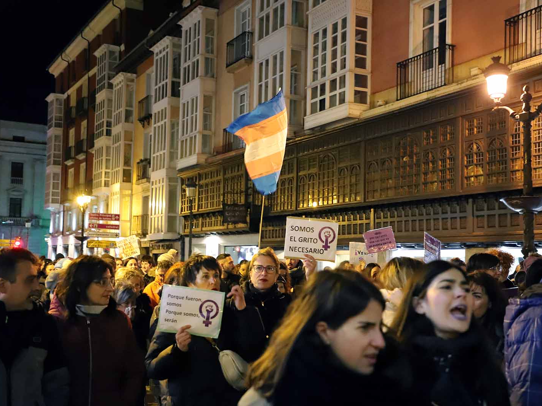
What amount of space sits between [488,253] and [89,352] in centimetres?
484

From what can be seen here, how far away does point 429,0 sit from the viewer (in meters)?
16.3

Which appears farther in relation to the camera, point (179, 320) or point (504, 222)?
point (504, 222)

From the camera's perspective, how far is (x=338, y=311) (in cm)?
271

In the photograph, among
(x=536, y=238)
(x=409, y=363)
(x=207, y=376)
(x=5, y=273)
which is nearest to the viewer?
(x=409, y=363)

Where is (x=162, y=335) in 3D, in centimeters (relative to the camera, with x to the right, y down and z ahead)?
(-82, 100, 503)

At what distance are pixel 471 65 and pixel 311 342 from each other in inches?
523

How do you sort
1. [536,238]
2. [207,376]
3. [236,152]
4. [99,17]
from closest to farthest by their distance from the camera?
1. [207,376]
2. [536,238]
3. [236,152]
4. [99,17]

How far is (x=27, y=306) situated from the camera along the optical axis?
4.29 metres

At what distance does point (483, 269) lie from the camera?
22.3ft

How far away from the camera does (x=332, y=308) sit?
107 inches

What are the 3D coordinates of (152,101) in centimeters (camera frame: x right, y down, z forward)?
(-590, -510, 3352)

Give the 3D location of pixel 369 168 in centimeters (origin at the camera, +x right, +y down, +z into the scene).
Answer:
(258, -90, 1746)

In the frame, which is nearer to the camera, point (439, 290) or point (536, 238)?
point (439, 290)

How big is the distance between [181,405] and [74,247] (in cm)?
4340

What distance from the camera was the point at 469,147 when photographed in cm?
1451

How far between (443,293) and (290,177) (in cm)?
1767

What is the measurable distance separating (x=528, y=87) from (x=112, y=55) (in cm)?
3410

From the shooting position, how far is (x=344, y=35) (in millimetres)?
18218

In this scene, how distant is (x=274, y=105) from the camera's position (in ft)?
34.7

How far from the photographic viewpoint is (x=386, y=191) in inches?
662

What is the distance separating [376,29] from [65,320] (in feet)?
48.5

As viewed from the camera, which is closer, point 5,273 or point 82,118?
point 5,273
